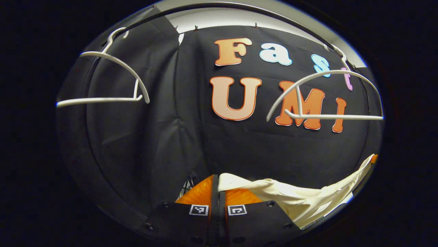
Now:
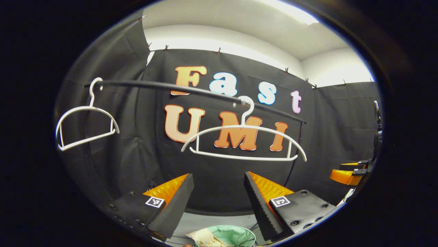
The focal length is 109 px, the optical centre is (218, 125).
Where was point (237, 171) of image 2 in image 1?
[299, 157]
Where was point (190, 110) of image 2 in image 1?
[243, 80]
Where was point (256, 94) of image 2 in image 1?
[312, 65]
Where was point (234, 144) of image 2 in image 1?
[298, 122]
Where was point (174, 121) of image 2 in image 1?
[223, 95]
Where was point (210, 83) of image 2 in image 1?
[259, 53]
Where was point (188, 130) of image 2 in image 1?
[242, 105]
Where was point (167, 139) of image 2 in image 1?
[215, 119]
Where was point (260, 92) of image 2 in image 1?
[315, 64]
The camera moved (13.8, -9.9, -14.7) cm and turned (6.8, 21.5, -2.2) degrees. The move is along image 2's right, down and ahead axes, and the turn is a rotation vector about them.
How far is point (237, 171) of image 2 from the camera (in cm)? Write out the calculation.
Same point in image 1: (299, 157)
Lens distortion: too large to triangulate
Depth by eye ≈ 88.4 cm
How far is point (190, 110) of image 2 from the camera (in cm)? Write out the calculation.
Same point in image 1: (243, 80)
Lens distortion: too large to triangulate
Depth by eye ≈ 80.5 cm
